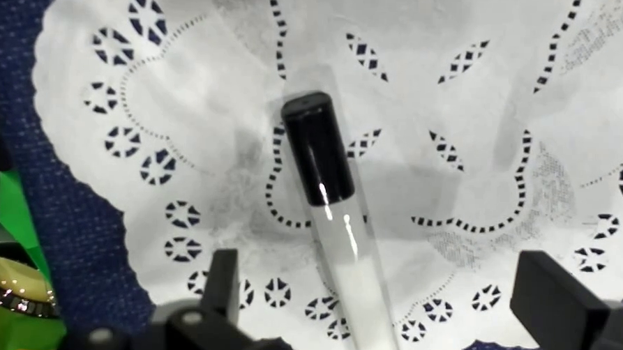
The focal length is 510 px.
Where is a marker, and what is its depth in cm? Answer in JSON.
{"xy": [307, 113], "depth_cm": 15.9}
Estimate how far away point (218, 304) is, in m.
0.125
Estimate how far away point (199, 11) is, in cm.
15.4
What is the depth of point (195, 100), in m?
0.167
